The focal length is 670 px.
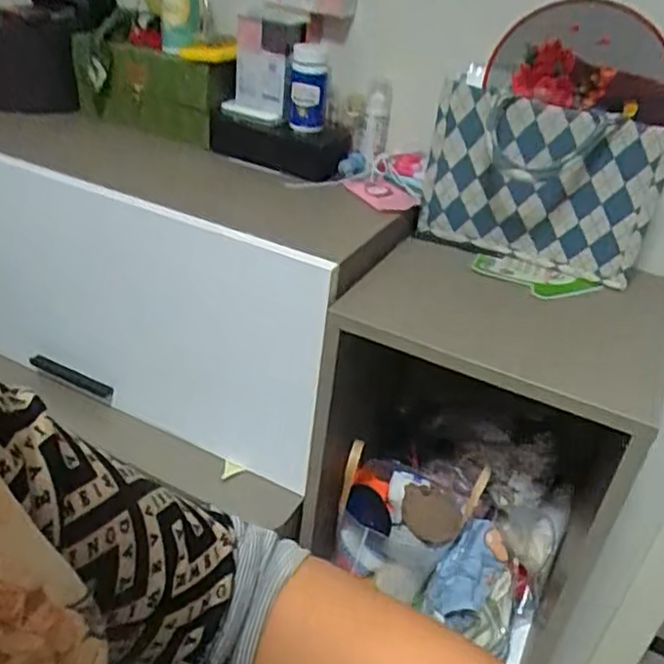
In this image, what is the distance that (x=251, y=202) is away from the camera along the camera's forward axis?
0.985 meters

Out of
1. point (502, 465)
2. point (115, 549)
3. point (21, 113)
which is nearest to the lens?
point (115, 549)

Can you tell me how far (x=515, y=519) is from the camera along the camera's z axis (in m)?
0.972

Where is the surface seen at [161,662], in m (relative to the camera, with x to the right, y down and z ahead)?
(-0.085, 0.166, 0.336)

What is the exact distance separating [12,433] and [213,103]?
2.665 ft

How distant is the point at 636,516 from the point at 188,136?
0.942 meters

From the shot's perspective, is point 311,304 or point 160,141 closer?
point 311,304

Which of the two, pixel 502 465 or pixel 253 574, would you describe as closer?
pixel 253 574

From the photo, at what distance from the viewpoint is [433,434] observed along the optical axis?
1042 millimetres

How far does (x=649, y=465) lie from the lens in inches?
41.85

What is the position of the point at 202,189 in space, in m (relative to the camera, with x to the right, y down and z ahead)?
(-0.198, -0.218, 1.027)

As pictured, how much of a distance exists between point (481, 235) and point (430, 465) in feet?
1.234

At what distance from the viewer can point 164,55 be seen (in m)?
1.001

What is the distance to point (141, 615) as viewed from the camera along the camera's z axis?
30.7 cm

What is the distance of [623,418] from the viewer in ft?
2.020

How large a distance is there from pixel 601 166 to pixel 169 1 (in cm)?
64.2

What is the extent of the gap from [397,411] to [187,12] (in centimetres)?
70.1

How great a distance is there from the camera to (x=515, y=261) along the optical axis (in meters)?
0.878

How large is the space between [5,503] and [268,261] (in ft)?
1.743

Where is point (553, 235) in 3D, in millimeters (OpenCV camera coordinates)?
(283, -123, 858)

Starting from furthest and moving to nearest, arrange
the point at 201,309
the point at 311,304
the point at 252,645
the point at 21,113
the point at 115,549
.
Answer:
the point at 21,113 > the point at 201,309 > the point at 311,304 > the point at 252,645 > the point at 115,549

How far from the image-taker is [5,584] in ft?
0.755

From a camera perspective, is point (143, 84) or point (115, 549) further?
point (143, 84)
